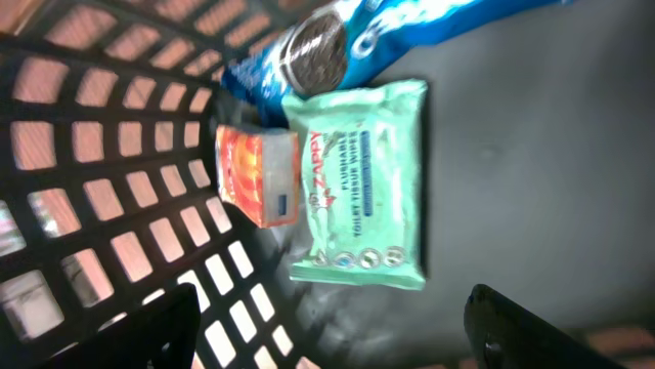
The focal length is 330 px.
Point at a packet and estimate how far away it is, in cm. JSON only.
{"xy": [360, 122], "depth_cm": 18.9}
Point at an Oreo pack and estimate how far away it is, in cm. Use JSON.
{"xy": [331, 54], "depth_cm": 18.2}
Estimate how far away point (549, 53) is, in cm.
17.9
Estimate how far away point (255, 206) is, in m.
0.184
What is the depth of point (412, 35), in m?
0.185
